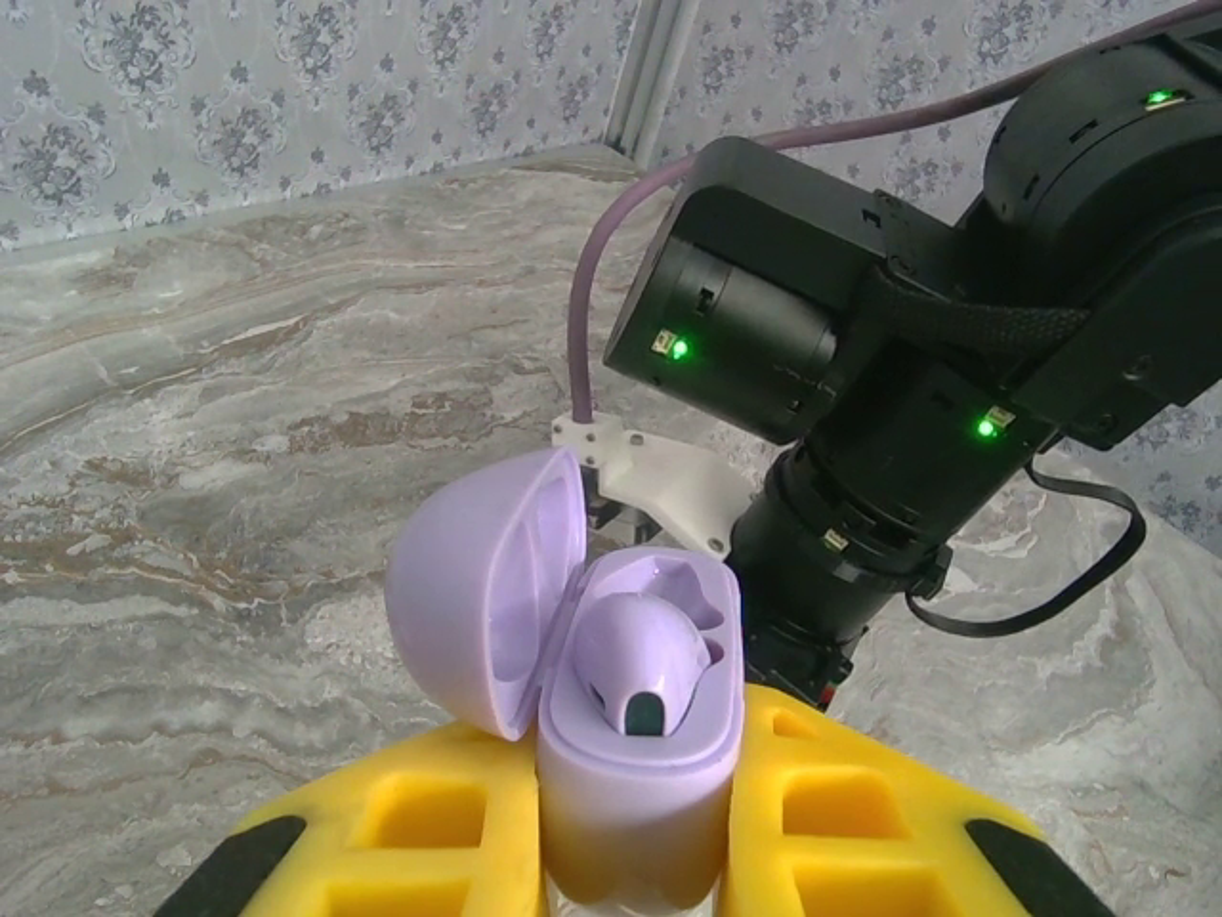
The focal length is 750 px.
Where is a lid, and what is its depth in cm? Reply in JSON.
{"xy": [485, 558], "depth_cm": 6.8}
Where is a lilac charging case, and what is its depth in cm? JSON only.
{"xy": [493, 597], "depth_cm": 7.0}
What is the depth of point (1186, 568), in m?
0.544
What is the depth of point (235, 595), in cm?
32.6
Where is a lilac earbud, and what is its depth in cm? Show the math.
Position in the image: (642, 658)
Endpoints: (606, 719), (666, 600)
Apparent size = √((666 - 606)² + (719 - 600)²) = 133 px
Actual size ≈ 1.3 cm
Depth = focal length × actual size / apparent size = 750 × 1.3 / 133 = 7.3 cm
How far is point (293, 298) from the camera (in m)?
0.472
